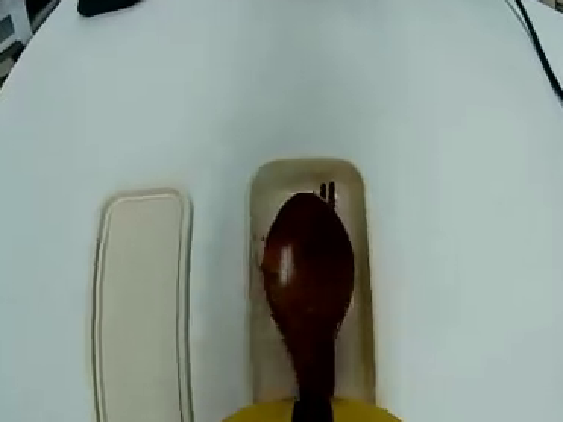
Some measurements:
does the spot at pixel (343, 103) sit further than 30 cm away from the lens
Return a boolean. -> false
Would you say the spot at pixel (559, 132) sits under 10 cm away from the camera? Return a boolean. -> false
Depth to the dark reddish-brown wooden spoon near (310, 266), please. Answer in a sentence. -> The depth is 13.0 cm.
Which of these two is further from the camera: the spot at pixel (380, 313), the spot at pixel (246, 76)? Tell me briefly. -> Probably the spot at pixel (246, 76).
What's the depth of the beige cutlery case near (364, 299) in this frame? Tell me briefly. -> About 14.2 cm.
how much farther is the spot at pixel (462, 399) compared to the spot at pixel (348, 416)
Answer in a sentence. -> My estimate is 3.7 cm.
